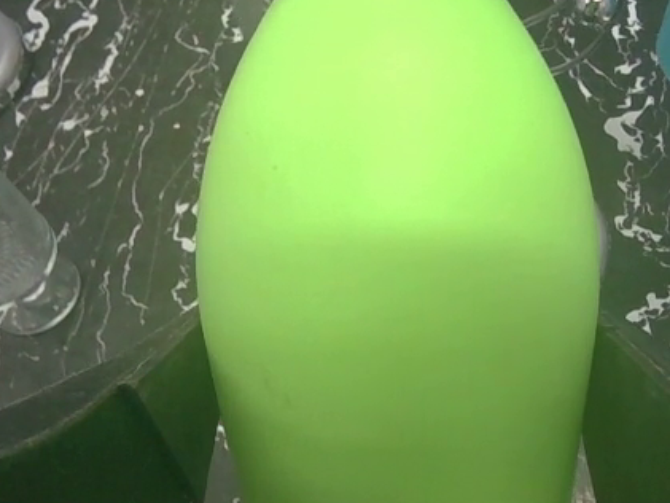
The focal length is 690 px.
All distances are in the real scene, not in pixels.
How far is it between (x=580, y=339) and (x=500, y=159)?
35mm

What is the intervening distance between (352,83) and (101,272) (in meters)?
0.405

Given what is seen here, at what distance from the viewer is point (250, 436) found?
11.4 cm

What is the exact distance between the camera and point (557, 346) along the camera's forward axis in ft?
0.338

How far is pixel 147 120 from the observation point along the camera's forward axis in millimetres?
528

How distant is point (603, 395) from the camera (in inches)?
4.65

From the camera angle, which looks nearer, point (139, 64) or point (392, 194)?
point (392, 194)

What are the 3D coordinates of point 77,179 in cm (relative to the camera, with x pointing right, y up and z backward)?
(-18.1, 5.2, -50.8)

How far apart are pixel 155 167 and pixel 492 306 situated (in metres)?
0.440

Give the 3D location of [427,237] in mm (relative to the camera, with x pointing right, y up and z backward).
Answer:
(12, 2, -91)

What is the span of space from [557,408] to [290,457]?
0.043m

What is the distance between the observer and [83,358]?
438 mm

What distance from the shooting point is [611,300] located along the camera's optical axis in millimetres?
407

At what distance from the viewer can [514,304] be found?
3.78 inches

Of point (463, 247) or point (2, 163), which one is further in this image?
point (2, 163)

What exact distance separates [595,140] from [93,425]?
1.455 feet

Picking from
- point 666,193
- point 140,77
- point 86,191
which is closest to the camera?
point 666,193

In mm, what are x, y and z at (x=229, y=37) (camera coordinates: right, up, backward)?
(-83, 172, -561)

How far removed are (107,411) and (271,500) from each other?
3.6 cm

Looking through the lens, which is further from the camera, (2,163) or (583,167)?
(2,163)

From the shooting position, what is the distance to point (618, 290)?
0.409 meters

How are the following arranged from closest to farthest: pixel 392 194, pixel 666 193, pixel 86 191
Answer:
pixel 392 194
pixel 666 193
pixel 86 191

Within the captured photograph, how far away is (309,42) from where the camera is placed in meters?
0.097
